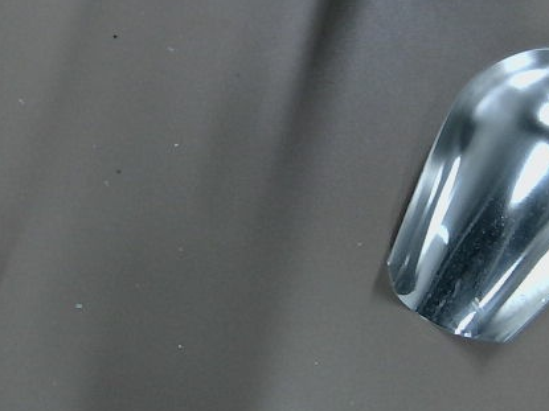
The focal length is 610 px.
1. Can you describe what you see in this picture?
A shiny, scoop-like metal object lies at the right on a plain grey-brown surface dotted with small specks.
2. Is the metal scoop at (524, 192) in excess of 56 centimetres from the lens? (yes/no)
No.
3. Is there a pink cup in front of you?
No, there isn't.
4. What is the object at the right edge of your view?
It is a shiny, curved metal piece that looks like a scoop.
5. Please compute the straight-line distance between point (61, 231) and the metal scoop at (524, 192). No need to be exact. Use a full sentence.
The 3D distance between point (61, 231) and the metal scoop at (524, 192) comes to 23 centimetres.
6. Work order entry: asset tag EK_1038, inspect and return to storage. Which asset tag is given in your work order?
The asset tag is EK_1038.
